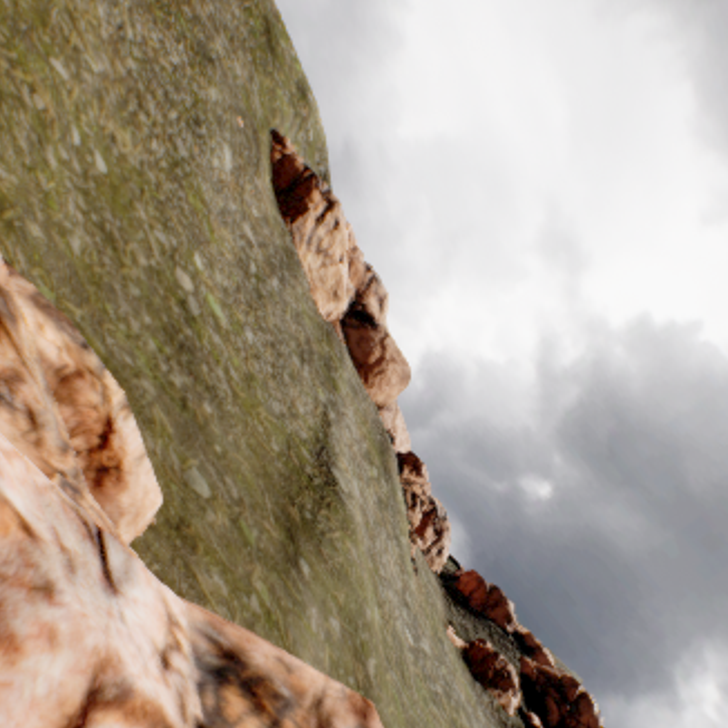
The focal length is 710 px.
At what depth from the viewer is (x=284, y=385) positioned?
4165cm

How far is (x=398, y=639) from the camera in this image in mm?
38284

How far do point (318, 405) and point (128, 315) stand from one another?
1923 cm

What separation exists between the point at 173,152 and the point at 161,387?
60.3 ft

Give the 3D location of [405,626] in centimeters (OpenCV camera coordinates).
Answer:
(263, 1688, 4369)

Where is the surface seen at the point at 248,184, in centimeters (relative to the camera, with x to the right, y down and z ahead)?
(-788, -1227, 5505)

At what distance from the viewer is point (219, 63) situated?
190 feet

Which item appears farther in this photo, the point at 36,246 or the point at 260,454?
the point at 260,454

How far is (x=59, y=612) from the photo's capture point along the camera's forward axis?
450cm

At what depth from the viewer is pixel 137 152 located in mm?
36569

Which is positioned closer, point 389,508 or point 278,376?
point 278,376

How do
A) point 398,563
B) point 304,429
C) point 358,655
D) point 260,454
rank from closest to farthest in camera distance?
point 358,655 → point 260,454 → point 304,429 → point 398,563

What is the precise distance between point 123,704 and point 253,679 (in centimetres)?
243

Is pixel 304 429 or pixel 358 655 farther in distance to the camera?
pixel 304 429

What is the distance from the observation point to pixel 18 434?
37.8 ft

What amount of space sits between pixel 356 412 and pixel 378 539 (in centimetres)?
1319

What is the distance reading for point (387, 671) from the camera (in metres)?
32.4

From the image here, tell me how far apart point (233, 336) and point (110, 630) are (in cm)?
3317

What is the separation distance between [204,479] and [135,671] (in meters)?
20.4

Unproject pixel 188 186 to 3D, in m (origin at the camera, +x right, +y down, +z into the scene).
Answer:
(-9.02, -8.95, 41.15)

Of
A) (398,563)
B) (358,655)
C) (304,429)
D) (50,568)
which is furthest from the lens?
(398,563)

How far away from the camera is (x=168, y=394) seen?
26767 mm

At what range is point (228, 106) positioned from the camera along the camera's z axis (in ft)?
182
